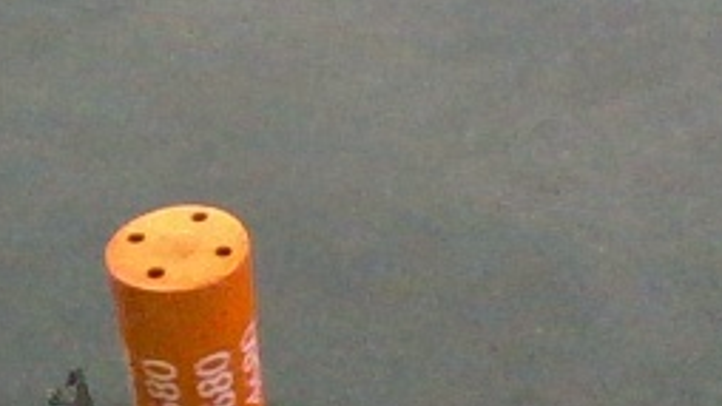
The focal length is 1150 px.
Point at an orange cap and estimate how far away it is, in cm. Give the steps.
Location: (186, 342)
Edges: (127, 350), (258, 326)
Span in pixels = √((258 - 127)² + (350 - 326)²) = 133 px
True span ≈ 4.2 cm
Depth = focal length × true span / span in pixels = 1150 × 4.2 / 133 = 36.3 cm
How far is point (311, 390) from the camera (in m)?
0.421
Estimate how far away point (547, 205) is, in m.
0.539
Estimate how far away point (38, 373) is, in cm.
42.6
